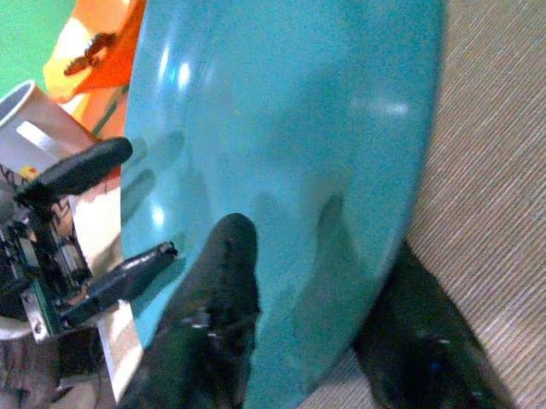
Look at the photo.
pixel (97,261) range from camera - 0.270 meters
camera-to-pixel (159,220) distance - 0.204 meters
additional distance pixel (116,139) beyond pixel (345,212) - 0.135 meters
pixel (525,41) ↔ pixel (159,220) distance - 0.191 meters
